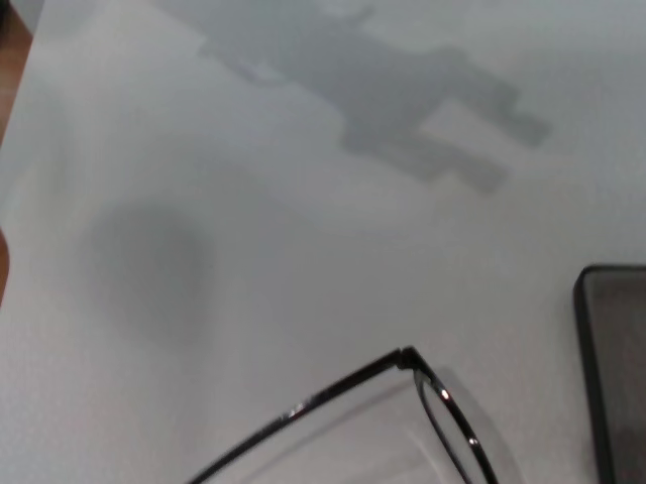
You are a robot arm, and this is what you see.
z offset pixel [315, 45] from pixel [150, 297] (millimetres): 68
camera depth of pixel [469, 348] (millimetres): 277
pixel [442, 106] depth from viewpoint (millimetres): 341
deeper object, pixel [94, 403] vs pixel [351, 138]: pixel [351, 138]
